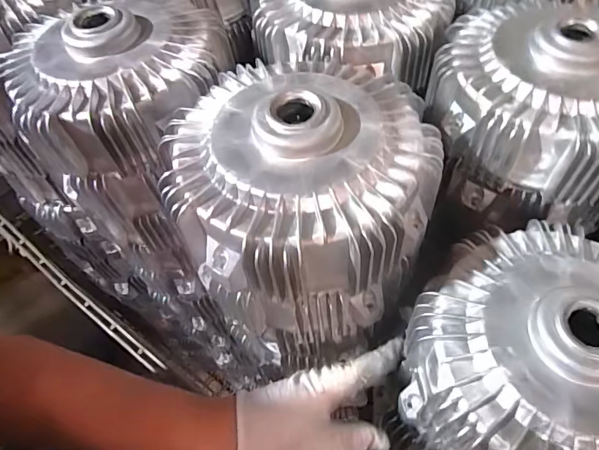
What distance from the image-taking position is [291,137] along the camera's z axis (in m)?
0.276

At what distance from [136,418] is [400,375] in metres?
0.217

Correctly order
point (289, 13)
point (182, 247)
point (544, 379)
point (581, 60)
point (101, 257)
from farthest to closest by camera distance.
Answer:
point (101, 257) → point (182, 247) → point (289, 13) → point (581, 60) → point (544, 379)

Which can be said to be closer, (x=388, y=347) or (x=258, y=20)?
(x=388, y=347)

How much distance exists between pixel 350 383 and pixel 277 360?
138 mm

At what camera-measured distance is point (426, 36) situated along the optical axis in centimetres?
37.5

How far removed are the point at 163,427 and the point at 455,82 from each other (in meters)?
0.351

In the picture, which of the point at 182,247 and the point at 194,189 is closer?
the point at 194,189

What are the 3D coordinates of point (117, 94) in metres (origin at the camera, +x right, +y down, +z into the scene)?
(-0.141, -0.102, 0.346)

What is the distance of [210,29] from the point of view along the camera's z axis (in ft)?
1.254

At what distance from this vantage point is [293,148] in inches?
10.95

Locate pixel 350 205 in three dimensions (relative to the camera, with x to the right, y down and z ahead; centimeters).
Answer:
(3.2, -1.2, 26.6)

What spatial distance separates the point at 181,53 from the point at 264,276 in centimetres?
20.5

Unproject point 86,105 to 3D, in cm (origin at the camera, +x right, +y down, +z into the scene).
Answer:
(-16.4, -9.3, 34.3)

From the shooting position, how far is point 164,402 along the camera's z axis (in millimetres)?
345

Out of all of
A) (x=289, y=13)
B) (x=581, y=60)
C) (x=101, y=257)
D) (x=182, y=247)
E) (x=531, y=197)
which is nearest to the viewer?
(x=581, y=60)

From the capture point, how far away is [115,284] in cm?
78.5

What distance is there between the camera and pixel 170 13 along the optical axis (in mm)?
394

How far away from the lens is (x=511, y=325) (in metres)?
0.275

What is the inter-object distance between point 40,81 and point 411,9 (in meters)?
0.318

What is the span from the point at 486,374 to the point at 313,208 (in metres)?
0.148

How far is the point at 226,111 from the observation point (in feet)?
1.023

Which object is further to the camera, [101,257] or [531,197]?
[101,257]
